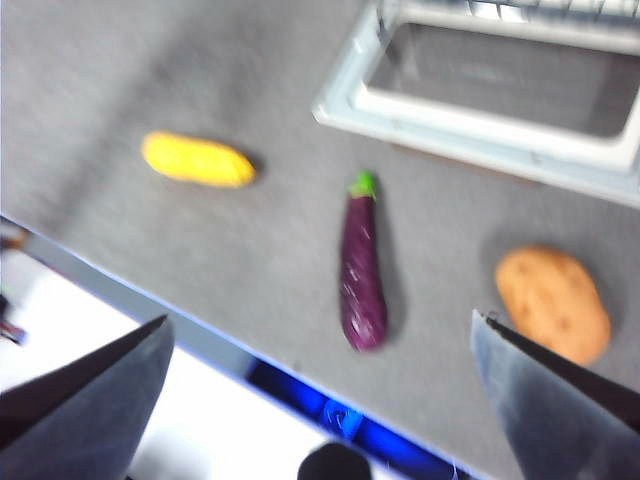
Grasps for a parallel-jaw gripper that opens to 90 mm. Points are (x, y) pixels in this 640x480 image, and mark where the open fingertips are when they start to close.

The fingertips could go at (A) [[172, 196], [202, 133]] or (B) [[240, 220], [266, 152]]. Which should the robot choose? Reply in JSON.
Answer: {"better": "A", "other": "slips"}

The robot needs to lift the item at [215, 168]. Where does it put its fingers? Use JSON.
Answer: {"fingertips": [[176, 197], [222, 136]]}

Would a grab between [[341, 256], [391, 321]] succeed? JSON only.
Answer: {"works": false, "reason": "too_narrow"}

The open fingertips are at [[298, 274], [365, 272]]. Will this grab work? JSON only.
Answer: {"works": false, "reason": "finger_hits_object"}

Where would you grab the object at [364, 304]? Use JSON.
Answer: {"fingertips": [[334, 261], [392, 255]]}

